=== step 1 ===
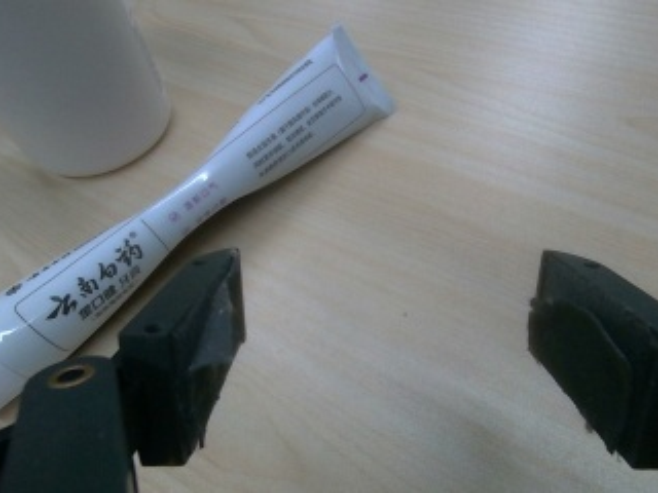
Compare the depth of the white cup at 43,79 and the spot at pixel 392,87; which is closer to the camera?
That would be the white cup at 43,79.
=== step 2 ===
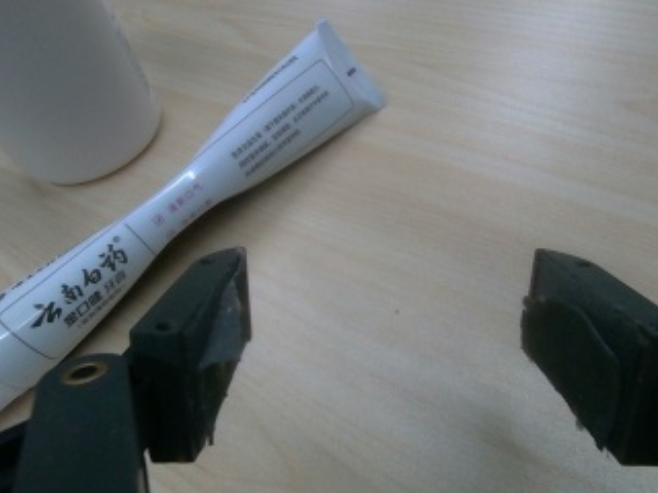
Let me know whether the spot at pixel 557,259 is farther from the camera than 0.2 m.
No.
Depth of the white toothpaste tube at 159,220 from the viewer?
The white toothpaste tube at 159,220 sits about 0.151 m away.
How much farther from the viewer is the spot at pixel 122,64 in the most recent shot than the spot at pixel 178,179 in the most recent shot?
Around 0.035 m deeper.
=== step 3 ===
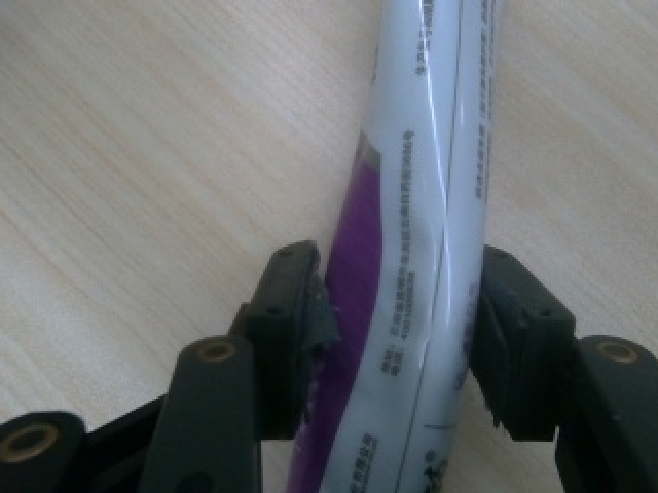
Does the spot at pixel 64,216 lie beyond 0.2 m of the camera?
No.
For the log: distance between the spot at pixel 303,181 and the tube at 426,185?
Best guess: 0.046 m.
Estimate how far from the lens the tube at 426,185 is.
0.074 m from the camera.
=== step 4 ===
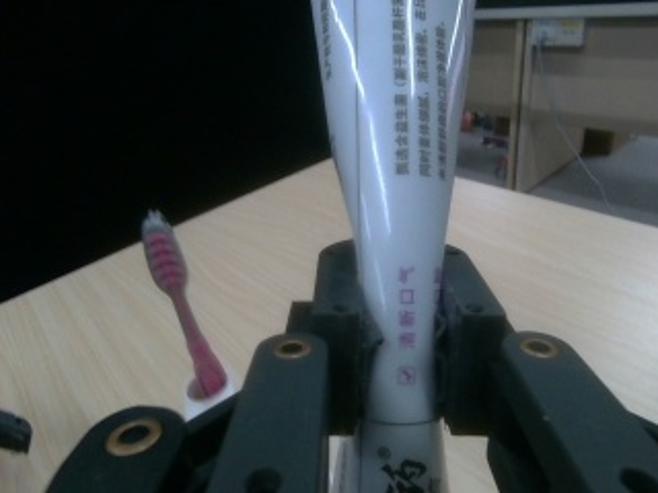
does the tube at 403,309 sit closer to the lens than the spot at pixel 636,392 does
Yes.
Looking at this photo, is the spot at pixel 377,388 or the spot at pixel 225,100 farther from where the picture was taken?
Probably the spot at pixel 225,100.
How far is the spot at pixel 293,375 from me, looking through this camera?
0.063 m, roughly.
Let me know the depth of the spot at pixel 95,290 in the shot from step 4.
Looks like 0.467 m.
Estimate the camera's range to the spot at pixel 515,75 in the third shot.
Depth: 0.113 m.
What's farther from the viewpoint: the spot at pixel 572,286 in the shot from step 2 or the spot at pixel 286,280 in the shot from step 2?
The spot at pixel 286,280 in the shot from step 2 sits farther back.
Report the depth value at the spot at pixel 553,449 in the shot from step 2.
Somewhere near 0.117 m.
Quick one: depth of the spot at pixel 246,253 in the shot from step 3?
About 0.112 m from the camera.
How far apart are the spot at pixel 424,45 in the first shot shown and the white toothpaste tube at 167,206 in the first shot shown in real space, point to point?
They're about 0.170 m apart.
